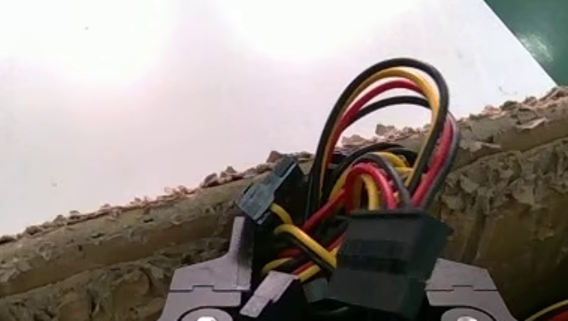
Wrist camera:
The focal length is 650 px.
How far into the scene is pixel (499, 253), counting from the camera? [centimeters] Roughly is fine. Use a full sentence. In this image, the depth of pixel (499, 253) is roughly 21 centimeters.
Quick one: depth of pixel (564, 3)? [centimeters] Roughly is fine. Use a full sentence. Pixel (564, 3) sits 173 centimeters from the camera.
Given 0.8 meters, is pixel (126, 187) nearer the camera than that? Yes.
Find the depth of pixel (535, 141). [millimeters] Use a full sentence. Pixel (535, 141) is at a depth of 184 millimeters.
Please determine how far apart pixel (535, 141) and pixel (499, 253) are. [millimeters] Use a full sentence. distance from pixel (535, 141) to pixel (499, 253) is roughly 42 millimeters
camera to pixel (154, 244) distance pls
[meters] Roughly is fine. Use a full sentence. The camera sees pixel (154, 244) at a depth of 0.16 meters.
